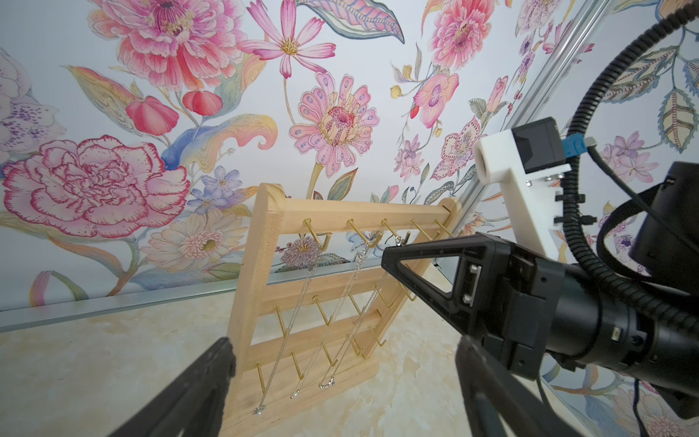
1. how much up/down does the arm need to go, in the gripper's frame, to face the jewelry display stand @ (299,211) straight on
Up by 0.4 inches.
2. In this wrist-cam shot, is the jewelry display stand on the left or the right side of the fingers?
Left.
3. What is the depth gap between the gripper fingertips and the jewelry display stand, along the approach direction only?
3.6 inches.
